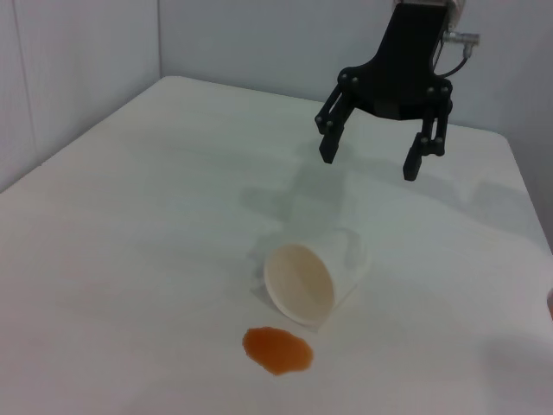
[request] Range to pixel column 344, row 226? Reply in plain English.
[reply] As far as I can tell, pixel column 344, row 226 is 59.0cm from the camera.
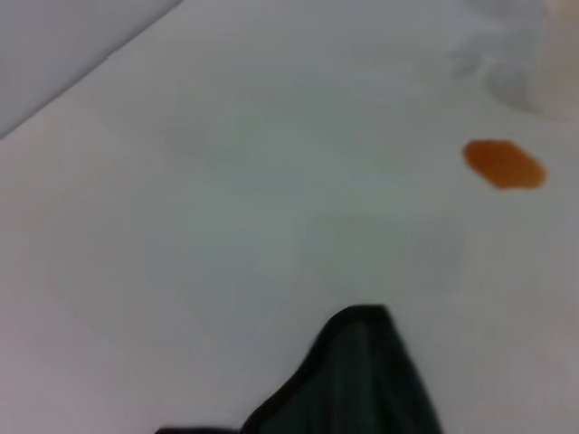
[request] Range to pixel column 273, row 320? Reply in plain English.
[reply] As far as I can tell, pixel column 273, row 320 is 31.3cm from the camera.
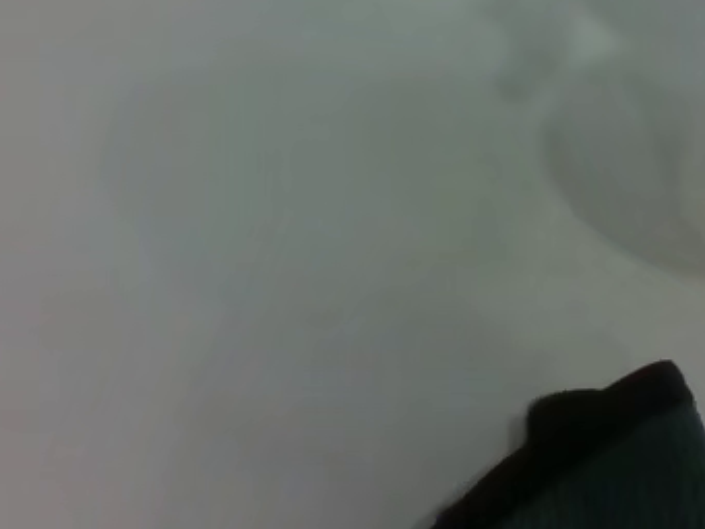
[request] Range to pixel column 693, row 13? Reply in plain English.
[reply] As far as I can tell, pixel column 693, row 13 is 31.8cm from the camera.
